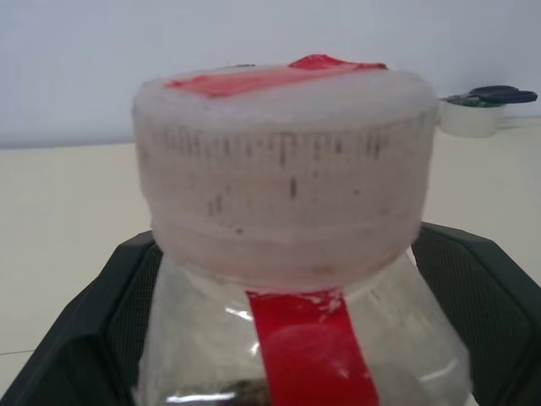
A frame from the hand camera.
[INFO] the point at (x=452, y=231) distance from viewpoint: 8.1 cm
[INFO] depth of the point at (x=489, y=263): 6.7 cm
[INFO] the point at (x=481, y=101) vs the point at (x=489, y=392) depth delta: 42.2 cm
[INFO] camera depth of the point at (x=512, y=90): 49.3 cm
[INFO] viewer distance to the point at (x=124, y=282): 6.4 cm
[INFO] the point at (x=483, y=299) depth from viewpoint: 6.5 cm
